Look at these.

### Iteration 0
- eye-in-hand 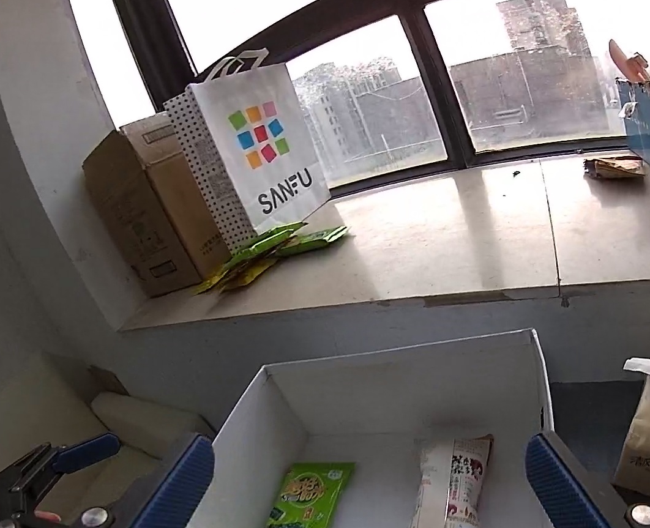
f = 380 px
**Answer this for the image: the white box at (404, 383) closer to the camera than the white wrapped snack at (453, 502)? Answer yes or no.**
no

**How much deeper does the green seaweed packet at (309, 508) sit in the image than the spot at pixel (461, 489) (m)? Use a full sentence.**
With the spot at pixel (461, 489) set to zero depth, the green seaweed packet at (309, 508) sits at 0.077 m.

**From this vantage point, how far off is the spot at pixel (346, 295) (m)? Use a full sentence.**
The spot at pixel (346, 295) lies at roughly 0.453 m from the camera.


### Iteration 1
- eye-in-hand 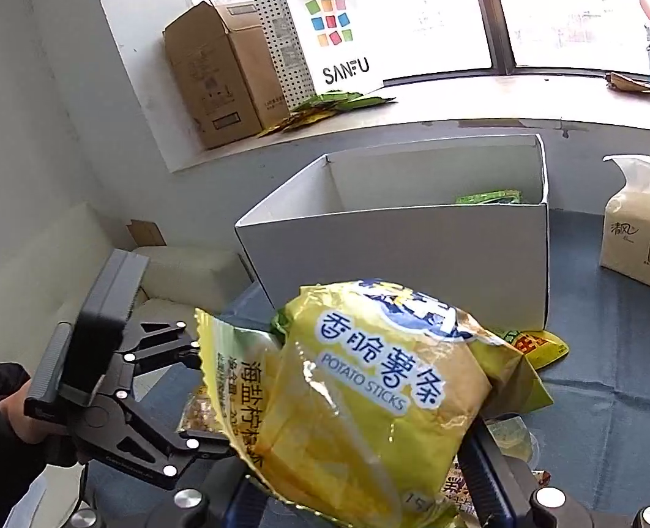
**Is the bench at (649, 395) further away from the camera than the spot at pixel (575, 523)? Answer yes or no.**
yes

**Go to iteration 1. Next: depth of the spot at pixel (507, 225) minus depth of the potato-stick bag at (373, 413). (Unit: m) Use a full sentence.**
The depth of the spot at pixel (507, 225) exceeds that of the potato-stick bag at (373, 413) by 0.166 m.

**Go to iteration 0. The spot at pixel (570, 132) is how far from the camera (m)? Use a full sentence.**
As far as I can tell, the spot at pixel (570, 132) is 0.677 m from the camera.

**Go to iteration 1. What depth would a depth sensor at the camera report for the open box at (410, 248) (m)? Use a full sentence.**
Measured from the camera, the open box at (410, 248) is 0.298 m away.

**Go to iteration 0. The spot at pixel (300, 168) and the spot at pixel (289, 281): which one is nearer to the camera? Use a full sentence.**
Of the two, the spot at pixel (300, 168) and the spot at pixel (289, 281), the one nearest the camera is the spot at pixel (289, 281).

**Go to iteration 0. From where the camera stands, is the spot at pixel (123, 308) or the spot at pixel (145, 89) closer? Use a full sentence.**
Between the spot at pixel (145, 89) and the spot at pixel (123, 308), the nearer to the camera turns out to be the spot at pixel (123, 308).

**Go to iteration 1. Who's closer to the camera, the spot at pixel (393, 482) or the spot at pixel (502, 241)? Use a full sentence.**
Between the spot at pixel (393, 482) and the spot at pixel (502, 241), the one closer to the camera is the spot at pixel (393, 482).

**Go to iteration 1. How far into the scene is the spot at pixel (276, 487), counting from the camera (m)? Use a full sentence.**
The estimated depth of the spot at pixel (276, 487) from the camera is 0.082 m.

